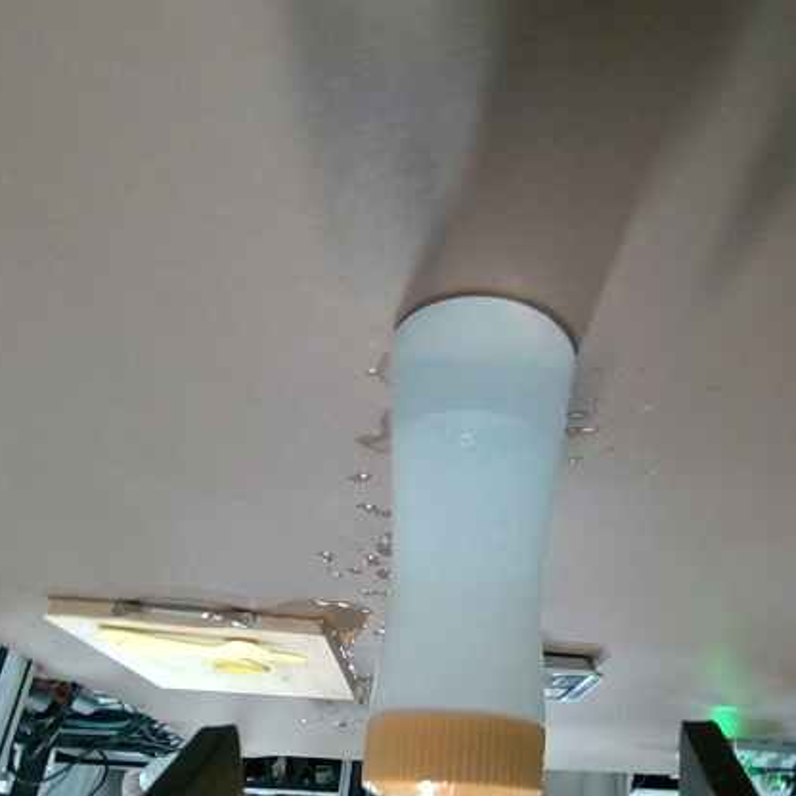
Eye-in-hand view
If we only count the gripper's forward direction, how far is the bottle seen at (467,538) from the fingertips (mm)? 66 mm
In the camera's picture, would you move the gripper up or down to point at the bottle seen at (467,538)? up
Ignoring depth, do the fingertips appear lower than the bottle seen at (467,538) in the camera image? yes
